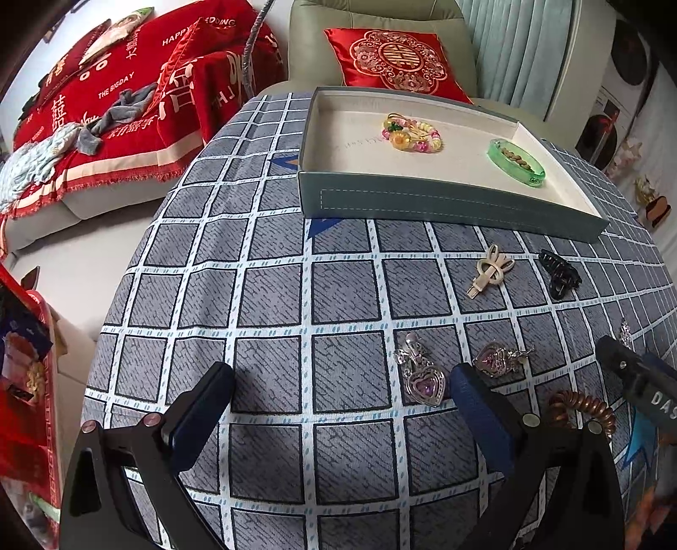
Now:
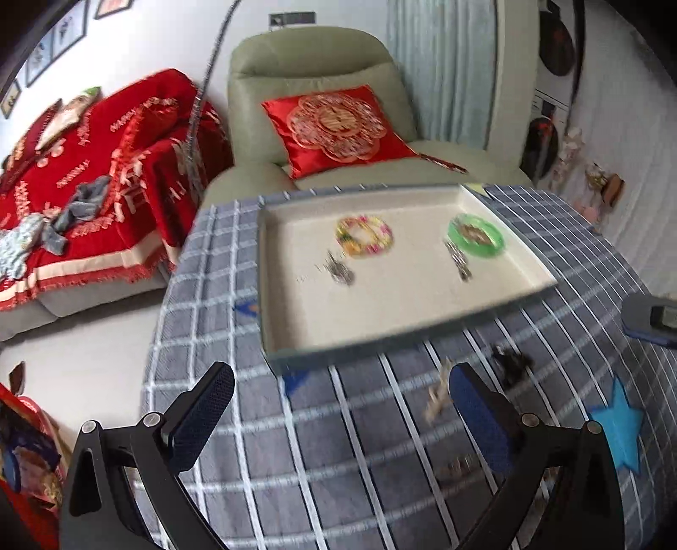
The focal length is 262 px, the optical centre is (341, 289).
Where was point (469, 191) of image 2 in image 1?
[526, 129]
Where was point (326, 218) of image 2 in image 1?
[379, 113]
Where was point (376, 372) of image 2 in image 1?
[419, 236]
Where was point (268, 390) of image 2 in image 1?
[291, 229]
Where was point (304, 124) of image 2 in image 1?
[366, 53]
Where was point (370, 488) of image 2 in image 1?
[391, 361]
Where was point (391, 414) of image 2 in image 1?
[430, 277]
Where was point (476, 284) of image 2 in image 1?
hidden
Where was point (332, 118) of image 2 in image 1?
[395, 53]
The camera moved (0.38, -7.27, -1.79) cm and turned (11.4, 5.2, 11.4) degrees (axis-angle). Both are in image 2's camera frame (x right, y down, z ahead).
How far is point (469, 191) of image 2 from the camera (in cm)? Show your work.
Same point in image 1: (526, 129)
Lens distortion: too large to triangulate
Depth: about 32.8 cm
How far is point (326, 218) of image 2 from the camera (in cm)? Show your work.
Same point in image 1: (379, 113)
Lens distortion: too large to triangulate
Depth: about 32.6 cm
